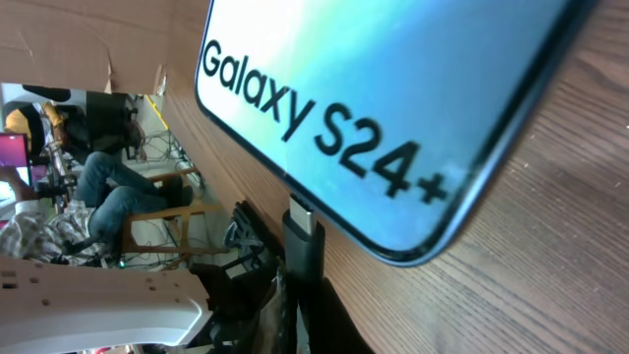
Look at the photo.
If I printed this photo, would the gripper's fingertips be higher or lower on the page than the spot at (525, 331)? Higher
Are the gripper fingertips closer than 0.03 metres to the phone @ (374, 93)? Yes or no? No
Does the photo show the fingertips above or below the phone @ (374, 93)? Below
